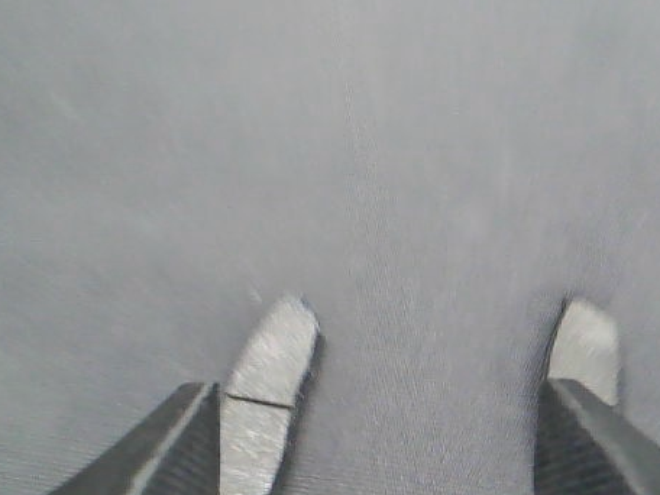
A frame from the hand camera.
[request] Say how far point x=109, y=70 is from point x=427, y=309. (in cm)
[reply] They're about 26.1 centimetres apart.
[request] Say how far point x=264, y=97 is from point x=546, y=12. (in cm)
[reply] They're about 19.3 centimetres apart.
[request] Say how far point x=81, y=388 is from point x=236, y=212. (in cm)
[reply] They're about 12.2 centimetres apart.
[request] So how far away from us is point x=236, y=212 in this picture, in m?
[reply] Point x=236, y=212 sits about 0.407 metres away.
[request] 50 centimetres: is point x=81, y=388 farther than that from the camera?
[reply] no
